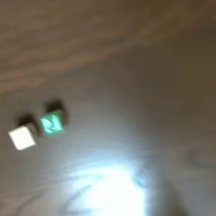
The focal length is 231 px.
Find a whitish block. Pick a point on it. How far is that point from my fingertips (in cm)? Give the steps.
Where the fingertips would meet: at (105, 197), depth ≈ 9.5 cm
Whitish block: at (23, 136), depth ≈ 35.3 cm
Ahead = object depth - fingertip depth = 35.3 - 9.5 = 25.8 cm
Right of the fingertips ≈ -12.7 cm
Down from the fingertips ≈ 0.2 cm
Straight-line distance = √(ahead² + right² + down²) = √(25.8² + (-12.7)² + 0.2²) = 28.8 cm
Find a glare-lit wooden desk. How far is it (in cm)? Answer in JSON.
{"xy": [201, 70], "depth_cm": 35.0}
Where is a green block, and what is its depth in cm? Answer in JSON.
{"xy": [52, 123], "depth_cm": 34.8}
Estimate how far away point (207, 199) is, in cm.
38.6
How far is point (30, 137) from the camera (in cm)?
35.3
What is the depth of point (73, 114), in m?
0.374
